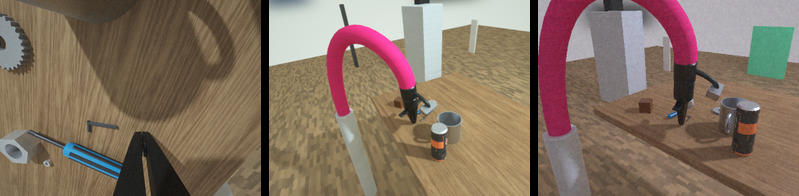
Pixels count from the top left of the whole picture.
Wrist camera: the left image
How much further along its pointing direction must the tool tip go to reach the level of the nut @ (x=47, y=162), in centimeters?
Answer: approx. 3 centimeters
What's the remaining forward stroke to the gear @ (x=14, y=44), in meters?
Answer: approx. 0.01 meters
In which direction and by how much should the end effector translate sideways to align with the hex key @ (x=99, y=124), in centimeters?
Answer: left by 5 centimeters
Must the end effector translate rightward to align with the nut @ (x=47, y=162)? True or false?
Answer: false
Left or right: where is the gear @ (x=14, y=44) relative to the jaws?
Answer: left
